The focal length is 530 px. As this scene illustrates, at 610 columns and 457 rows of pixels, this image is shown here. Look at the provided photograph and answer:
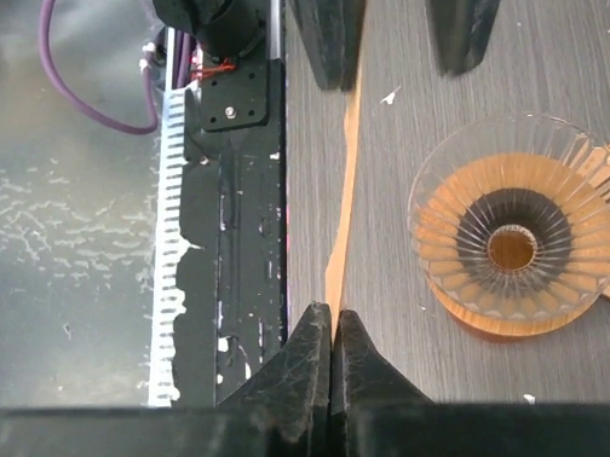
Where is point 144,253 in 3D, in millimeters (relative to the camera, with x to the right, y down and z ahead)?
(-153, 24, 515)

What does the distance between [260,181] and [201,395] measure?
0.655ft

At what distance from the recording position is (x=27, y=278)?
0.555 m

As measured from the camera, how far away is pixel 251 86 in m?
0.518

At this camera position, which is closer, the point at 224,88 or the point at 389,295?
the point at 389,295

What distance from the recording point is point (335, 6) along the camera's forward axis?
0.319 ft

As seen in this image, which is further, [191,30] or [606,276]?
[191,30]

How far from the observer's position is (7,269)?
1.860 feet

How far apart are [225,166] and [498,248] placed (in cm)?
29.9

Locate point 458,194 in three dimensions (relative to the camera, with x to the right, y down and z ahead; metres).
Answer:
(0.083, -0.018, 0.278)

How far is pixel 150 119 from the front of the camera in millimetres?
559

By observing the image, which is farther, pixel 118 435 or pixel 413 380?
pixel 413 380

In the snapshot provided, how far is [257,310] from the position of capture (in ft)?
1.517

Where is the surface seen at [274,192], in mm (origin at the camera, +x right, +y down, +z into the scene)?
(-27, -32, 488)

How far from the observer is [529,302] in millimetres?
257

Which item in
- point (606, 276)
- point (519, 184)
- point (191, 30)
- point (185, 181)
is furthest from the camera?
point (185, 181)

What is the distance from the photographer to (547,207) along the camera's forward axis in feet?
0.872

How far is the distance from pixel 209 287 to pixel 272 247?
0.224 ft

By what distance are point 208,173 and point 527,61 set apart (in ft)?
0.998

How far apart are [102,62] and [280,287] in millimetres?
342

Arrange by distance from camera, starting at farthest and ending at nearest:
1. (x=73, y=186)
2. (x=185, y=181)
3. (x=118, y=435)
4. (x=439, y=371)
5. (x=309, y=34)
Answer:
(x=73, y=186) → (x=185, y=181) → (x=439, y=371) → (x=309, y=34) → (x=118, y=435)

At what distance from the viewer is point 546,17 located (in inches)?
17.54

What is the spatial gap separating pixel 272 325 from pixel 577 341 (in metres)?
0.245
